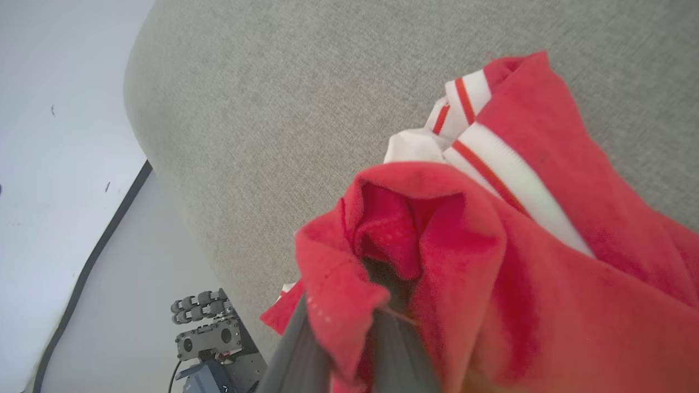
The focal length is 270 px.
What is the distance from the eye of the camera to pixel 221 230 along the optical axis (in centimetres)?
21.9

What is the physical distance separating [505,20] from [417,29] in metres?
0.045

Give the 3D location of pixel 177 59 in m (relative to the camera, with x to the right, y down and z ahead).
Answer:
(-0.174, -0.140, 0.271)

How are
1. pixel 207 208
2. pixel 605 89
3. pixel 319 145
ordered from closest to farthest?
pixel 605 89 < pixel 319 145 < pixel 207 208

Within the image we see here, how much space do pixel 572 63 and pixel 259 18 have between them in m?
0.217

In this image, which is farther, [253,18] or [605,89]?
[253,18]

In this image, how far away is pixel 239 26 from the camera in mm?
228

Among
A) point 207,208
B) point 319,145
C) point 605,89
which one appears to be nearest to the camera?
point 605,89

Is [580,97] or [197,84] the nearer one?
[580,97]

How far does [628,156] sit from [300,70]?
0.600 feet

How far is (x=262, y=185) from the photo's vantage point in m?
0.197

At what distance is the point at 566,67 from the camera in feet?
0.395

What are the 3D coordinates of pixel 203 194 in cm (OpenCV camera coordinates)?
(-12.6, -0.1, 23.4)

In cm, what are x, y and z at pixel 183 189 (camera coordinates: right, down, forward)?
(-15.4, -0.6, 25.2)

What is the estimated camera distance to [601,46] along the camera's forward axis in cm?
11.6

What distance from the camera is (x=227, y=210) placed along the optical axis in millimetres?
216

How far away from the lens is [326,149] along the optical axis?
0.562 feet

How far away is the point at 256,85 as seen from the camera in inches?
8.21

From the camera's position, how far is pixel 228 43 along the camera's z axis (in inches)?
9.12

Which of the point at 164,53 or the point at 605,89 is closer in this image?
the point at 605,89

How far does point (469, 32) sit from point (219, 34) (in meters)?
0.213

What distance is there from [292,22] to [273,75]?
0.138 ft

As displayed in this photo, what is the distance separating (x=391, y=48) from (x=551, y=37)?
3.12 inches
